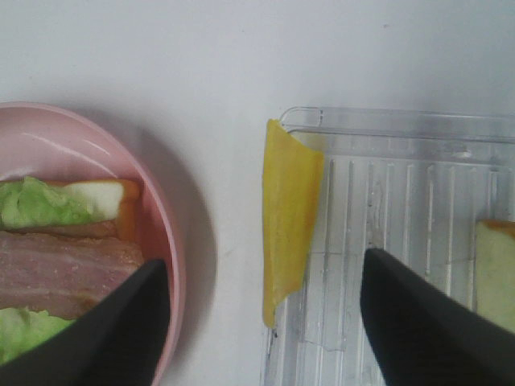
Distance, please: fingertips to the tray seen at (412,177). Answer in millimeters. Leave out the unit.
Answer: 139
